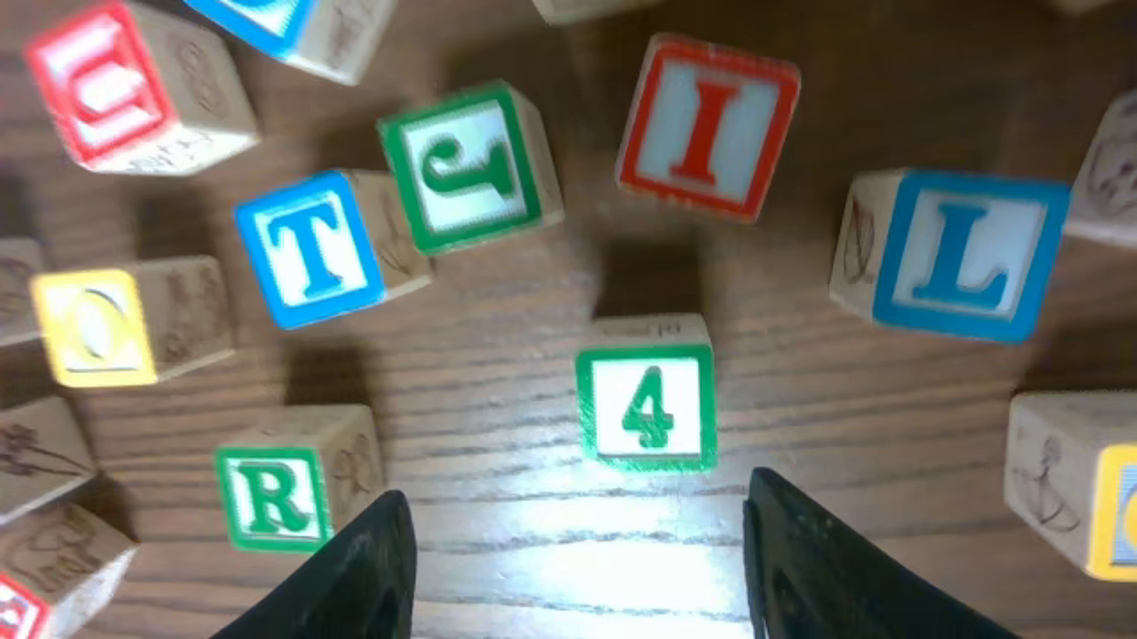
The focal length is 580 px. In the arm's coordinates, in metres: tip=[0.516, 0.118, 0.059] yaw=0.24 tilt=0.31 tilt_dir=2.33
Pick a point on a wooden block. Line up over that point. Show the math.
Wooden block: pixel (132, 70)
Going straight down, the gripper lands at: (588, 446)
Offset right in the image ≈ -0.104 m
Offset up in the image ≈ 0.083 m
Image right, in the arm's axes = (cos(yaw), sin(yaw)) = (cos(0.24), sin(0.24)) = (0.971, 0.238)
Image up, in the arm's axes = (-sin(yaw), cos(yaw)) = (-0.238, 0.971)
Move = offset right · image right + offset up · image up = -0.104 · (0.971, 0.238) + 0.083 · (-0.238, 0.971) = (-0.121, 0.056) m
Target = tip + move = (0.516, 0.118) + (-0.121, 0.056) = (0.395, 0.174) m
Distance to move = √((-0.121)² + 0.056²) = 0.133 m
Lined up already (within 0.02 m)? 0.133 ≥ 0.02, so no
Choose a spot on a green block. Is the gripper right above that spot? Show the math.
Green block: pixel (645, 362)
Going straight down, the gripper lands at: (588, 446)
Offset right in the image ≈ 0.012 m
Offset up in the image ≈ 0.020 m
Image right, in the arm's axes = (cos(yaw), sin(yaw)) = (cos(0.24), sin(0.24)) = (0.971, 0.238)
Image up, in the arm's axes = (-sin(yaw), cos(yaw)) = (-0.238, 0.971)
Move = offset right · image right + offset up · image up = 0.012 · (0.971, 0.238) + 0.020 · (-0.238, 0.971) = (0.007, 0.022) m
Target = tip + move = (0.516, 0.118) + (0.007, 0.022) = (0.523, 0.140) m
Distance to move = √(0.007² + 0.022²) = 0.023 m
Lined up (within 0.02 m)? 0.023 ≥ 0.02, so no
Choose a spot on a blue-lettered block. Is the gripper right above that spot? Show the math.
Blue-lettered block: pixel (949, 240)
Going straight down, the gripper lands at: (588, 446)
Offset right in the image ≈ 0.069 m
Offset up in the image ≈ 0.047 m
Image right, in the arm's axes = (cos(yaw), sin(yaw)) = (cos(0.24), sin(0.24)) = (0.971, 0.238)
Image up, in the arm's axes = (-sin(yaw), cos(yaw)) = (-0.238, 0.971)
Move = offset right · image right + offset up · image up = 0.069 · (0.971, 0.238) + 0.047 · (-0.238, 0.971) = (0.056, 0.062) m
Target = tip + move = (0.516, 0.118) + (0.056, 0.062) = (0.572, 0.180) m
Distance to move = √(0.056² + 0.062²) = 0.084 m
Lined up (within 0.02 m)? 0.084 ≥ 0.02, so no
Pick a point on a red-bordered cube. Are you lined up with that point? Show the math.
Red-bordered cube: pixel (716, 94)
Going straight down, the gripper lands at: (588, 446)
Offset right in the image ≈ 0.024 m
Offset up in the image ≈ 0.074 m
Image right, in the arm's axes = (cos(yaw), sin(yaw)) = (cos(0.24), sin(0.24)) = (0.971, 0.238)
Image up, in the arm's axes = (-sin(yaw), cos(yaw)) = (-0.238, 0.971)
Move = offset right · image right + offset up · image up = 0.024 · (0.971, 0.238) + 0.074 · (-0.238, 0.971) = (0.006, 0.078) m
Target = tip + move = (0.516, 0.118) + (0.006, 0.078) = (0.522, 0.196) m
Distance to move = √(0.006² + 0.078²) = 0.078 m
Lined up (within 0.02 m)? 0.078 ≥ 0.02, so no
